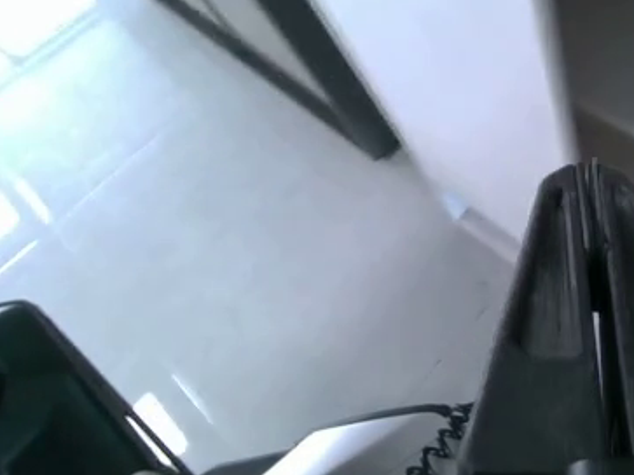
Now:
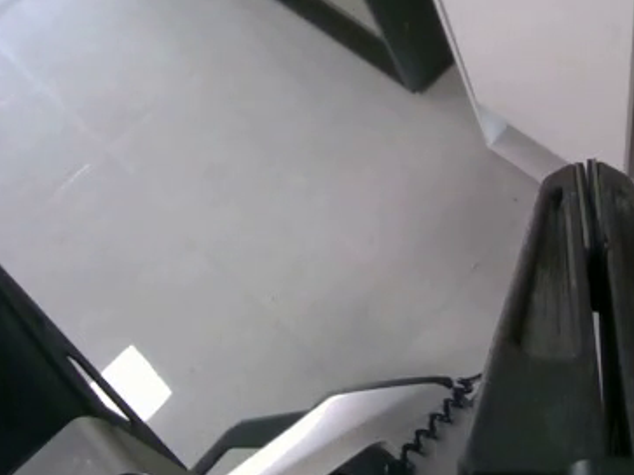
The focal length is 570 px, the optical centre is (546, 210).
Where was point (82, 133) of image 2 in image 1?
[31, 209]
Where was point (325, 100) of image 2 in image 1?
[282, 170]
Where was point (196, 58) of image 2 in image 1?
[153, 126]
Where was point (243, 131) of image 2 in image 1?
[194, 206]
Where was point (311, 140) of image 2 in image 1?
[264, 215]
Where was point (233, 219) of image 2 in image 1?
[176, 305]
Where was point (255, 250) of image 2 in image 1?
[197, 342]
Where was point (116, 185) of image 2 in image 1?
[58, 267]
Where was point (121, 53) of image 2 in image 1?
[78, 121]
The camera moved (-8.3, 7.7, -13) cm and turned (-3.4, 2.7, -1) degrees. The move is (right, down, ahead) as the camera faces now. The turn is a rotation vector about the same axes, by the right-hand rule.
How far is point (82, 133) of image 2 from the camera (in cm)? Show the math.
Match in image 1: (31, 209)
Lens distortion: too large to triangulate
Estimated depth ≈ 117.0 cm
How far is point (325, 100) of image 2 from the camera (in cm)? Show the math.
Match in image 1: (282, 170)
Lens distortion: small
With the camera's turn undone = (282, 170) rotated by (3.4, -2.7, 1) degrees = (248, 129)
Shift in x = 248 - 325 = -77 px
Pixels from centre = 248 - 546 = -298 px
Depth = (focal length * move right - pixels from centre * move ahead) / shift = (570 * (-8.3) - (-298) * (-13)) / (-77) = (-4731 - 3874) / (-77) = -8605 / (-77) = 111.8 cm
